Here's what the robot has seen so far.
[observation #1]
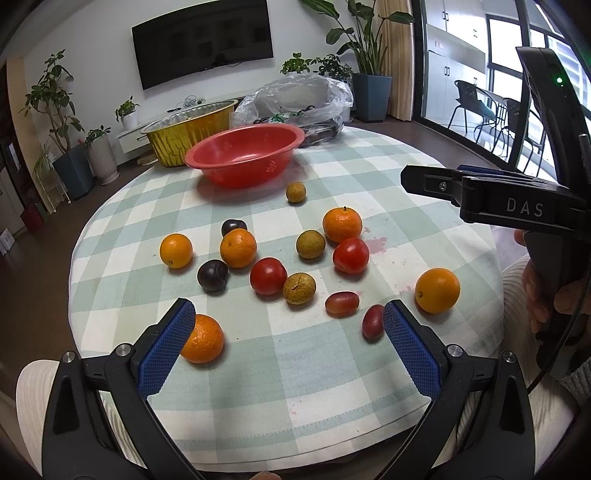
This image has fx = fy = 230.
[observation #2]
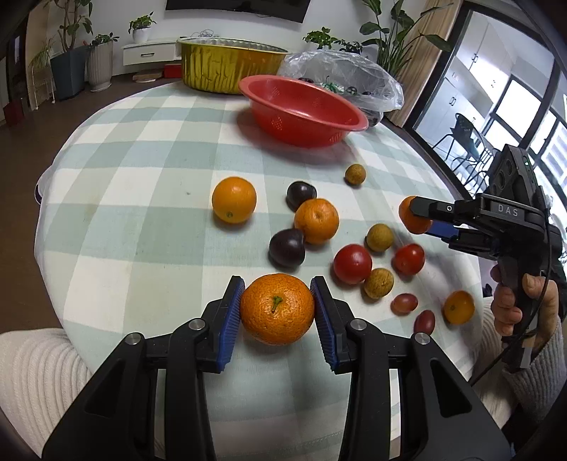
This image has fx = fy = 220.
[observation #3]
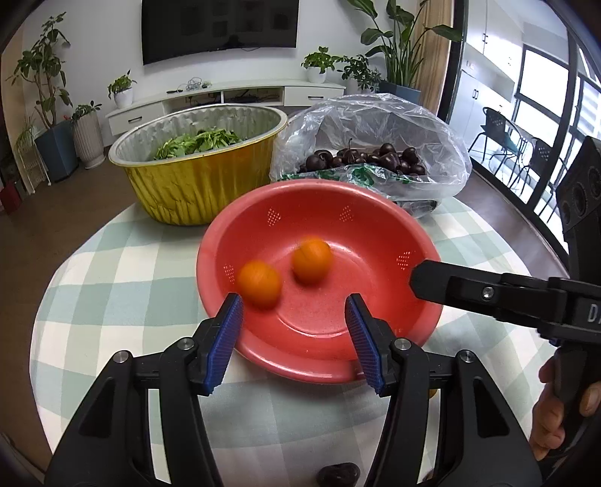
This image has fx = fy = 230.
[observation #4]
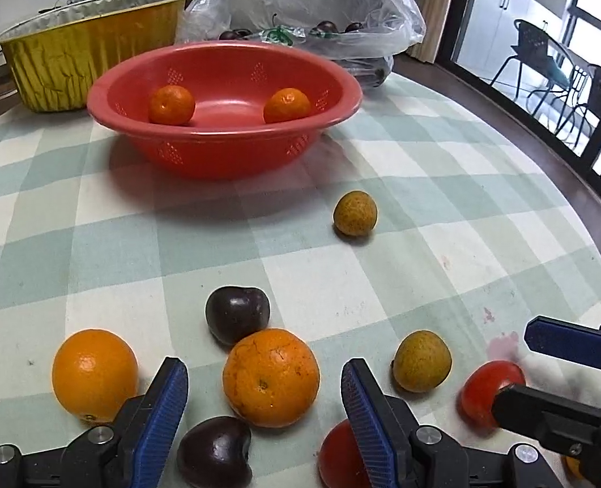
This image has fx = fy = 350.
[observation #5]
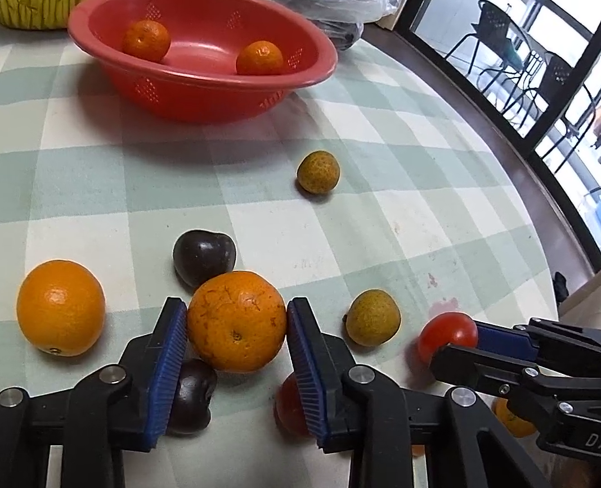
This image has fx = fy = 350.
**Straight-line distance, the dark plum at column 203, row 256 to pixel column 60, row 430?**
Around 0.096 m.

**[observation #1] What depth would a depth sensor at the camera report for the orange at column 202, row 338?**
About 0.141 m from the camera.

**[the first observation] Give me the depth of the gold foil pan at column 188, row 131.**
It's 0.390 m away.

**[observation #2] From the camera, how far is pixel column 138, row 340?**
Looks like 0.061 m.

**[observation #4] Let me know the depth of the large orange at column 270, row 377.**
The large orange at column 270, row 377 sits about 0.116 m away.

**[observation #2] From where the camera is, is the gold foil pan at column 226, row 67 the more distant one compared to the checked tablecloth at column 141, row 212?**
Yes.

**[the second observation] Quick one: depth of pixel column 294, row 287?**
Roughly 0.105 m from the viewpoint.

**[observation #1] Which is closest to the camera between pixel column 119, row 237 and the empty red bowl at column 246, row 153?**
That's pixel column 119, row 237.

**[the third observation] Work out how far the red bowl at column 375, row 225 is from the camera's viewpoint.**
Around 0.229 m.

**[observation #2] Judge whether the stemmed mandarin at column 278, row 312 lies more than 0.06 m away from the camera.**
Yes.

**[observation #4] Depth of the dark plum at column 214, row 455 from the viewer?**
About 0.099 m.

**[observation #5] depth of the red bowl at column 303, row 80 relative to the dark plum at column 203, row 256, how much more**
Approximately 0.041 m.

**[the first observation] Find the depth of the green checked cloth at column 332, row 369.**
I'd say 0.141 m.

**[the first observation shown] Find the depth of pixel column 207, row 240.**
Approximately 0.257 m.

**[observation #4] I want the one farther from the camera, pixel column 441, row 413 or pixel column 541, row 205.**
I'd go with pixel column 541, row 205.

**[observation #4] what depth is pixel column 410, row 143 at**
It's 0.314 m away.

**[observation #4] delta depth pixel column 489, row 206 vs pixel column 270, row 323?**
Something like 0.106 m.

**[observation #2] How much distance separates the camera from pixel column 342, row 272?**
0.158 m.

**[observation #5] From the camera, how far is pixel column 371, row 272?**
0.202 m from the camera.

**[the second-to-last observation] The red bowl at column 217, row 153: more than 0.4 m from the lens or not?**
No.

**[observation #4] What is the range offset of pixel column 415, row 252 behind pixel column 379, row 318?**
That's about 0.038 m.

